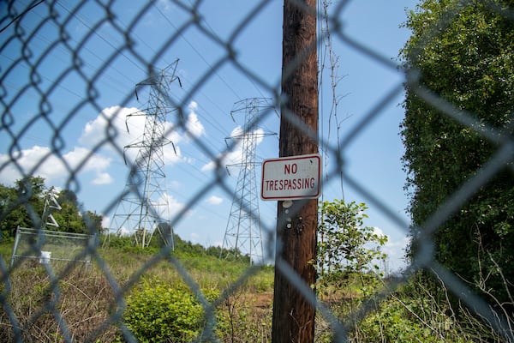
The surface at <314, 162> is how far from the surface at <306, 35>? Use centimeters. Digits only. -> 112.2
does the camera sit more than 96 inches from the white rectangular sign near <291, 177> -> Yes.
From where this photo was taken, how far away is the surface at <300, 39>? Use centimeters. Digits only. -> 417.9
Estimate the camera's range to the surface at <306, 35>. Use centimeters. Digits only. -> 416.2
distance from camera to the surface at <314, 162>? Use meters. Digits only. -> 3.649
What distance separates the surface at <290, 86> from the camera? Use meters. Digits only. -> 4.029
